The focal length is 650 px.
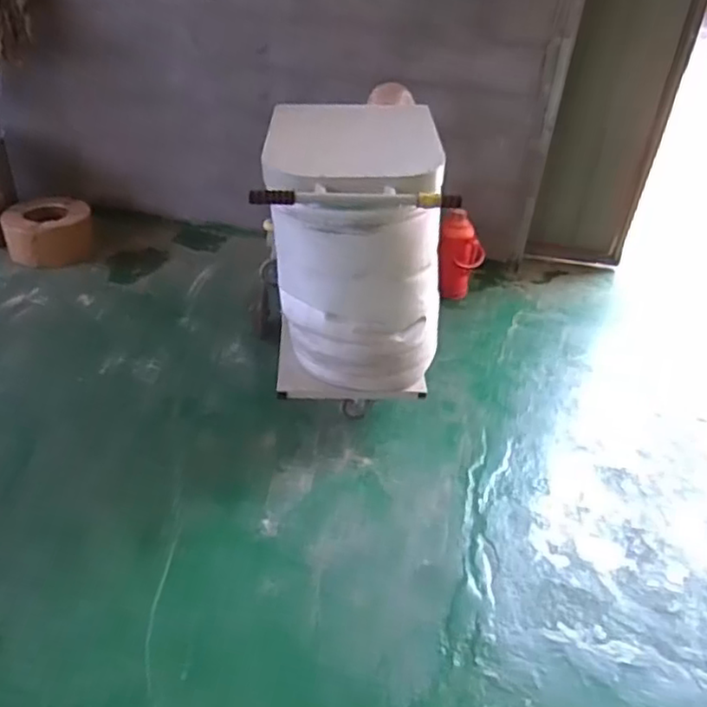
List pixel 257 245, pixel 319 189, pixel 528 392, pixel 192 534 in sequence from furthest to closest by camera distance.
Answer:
1. pixel 257 245
2. pixel 528 392
3. pixel 192 534
4. pixel 319 189

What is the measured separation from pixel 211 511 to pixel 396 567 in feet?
1.769

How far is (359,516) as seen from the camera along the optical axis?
183.4cm

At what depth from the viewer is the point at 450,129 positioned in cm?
261.3

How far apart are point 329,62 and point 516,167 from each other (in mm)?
845

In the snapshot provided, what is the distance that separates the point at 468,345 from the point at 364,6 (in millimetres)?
1319

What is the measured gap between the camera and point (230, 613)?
1.582 m

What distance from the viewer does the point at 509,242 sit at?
284.2cm

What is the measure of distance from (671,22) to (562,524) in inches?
75.99

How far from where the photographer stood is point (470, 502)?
1.887 m

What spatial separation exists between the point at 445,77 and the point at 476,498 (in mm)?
1595

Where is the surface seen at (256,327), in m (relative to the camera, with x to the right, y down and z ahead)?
(-0.371, -0.097, 2.462)

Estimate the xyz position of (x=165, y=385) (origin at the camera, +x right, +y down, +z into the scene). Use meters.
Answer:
(-0.670, 0.112, 2.302)

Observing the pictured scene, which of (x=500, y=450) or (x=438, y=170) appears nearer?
(x=438, y=170)

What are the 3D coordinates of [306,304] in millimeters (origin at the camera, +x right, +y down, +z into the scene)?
(-135, -140, 1852)

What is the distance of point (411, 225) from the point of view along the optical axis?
1699 millimetres

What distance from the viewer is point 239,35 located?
2.553 m

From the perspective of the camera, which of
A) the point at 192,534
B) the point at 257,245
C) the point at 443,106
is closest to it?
the point at 192,534

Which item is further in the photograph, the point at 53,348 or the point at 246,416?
the point at 53,348

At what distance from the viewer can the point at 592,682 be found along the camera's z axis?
1497 mm

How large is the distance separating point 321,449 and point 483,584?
2.057 feet

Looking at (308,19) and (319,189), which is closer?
(319,189)

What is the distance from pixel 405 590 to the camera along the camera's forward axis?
165.7 cm
